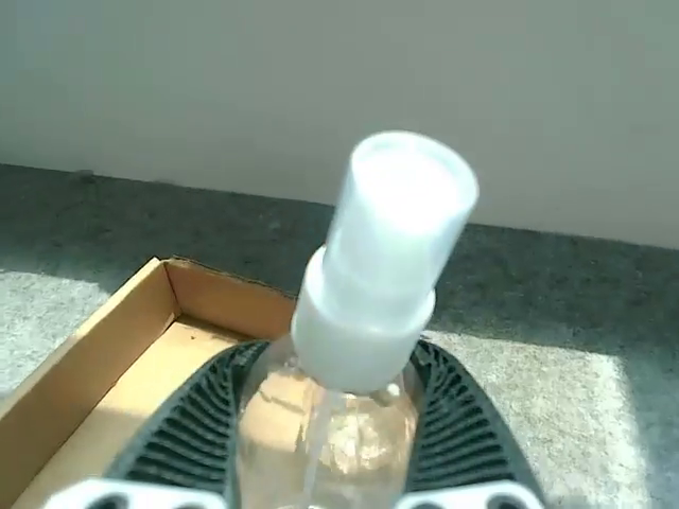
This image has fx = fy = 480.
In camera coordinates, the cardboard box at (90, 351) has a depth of 8.4 in.
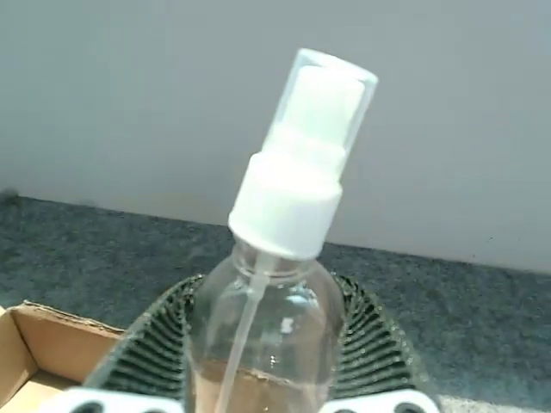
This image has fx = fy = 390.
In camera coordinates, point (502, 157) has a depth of 8.9 in.
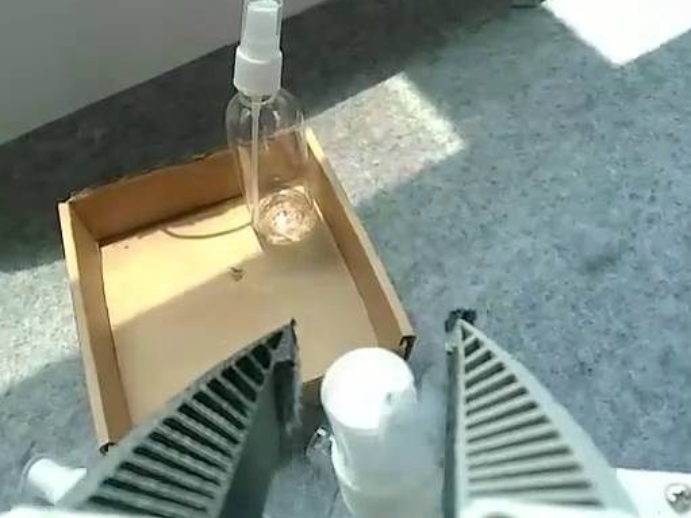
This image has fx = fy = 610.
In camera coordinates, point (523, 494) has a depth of 3.4 in.
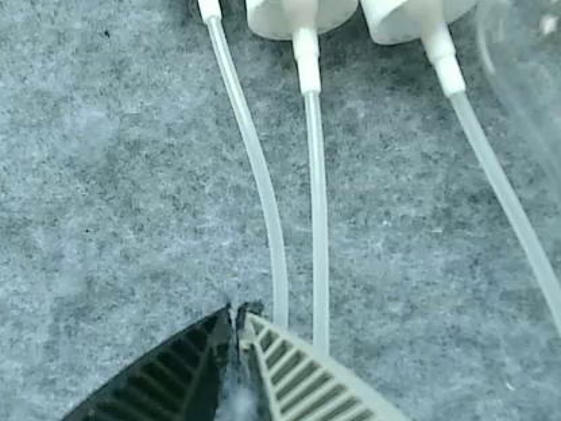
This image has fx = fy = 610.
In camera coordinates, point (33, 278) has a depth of 5.6 in.
